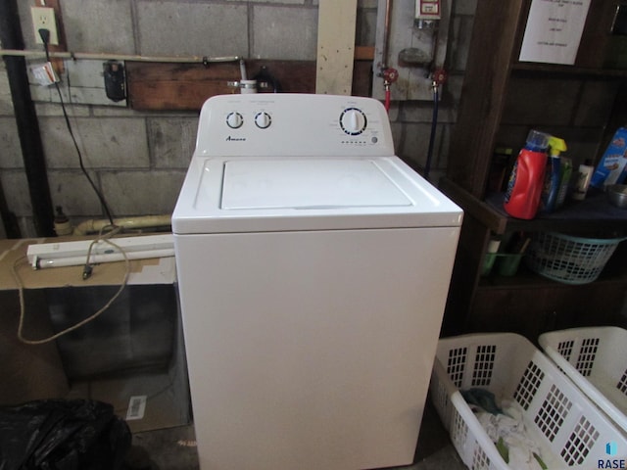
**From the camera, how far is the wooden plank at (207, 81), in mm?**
1741 millimetres

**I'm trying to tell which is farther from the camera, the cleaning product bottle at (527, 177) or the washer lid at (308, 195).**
The cleaning product bottle

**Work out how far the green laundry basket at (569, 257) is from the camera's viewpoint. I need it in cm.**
174.3 centimetres

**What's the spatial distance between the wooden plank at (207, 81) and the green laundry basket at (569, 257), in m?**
1.355 metres

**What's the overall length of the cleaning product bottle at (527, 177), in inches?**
10.2 inches

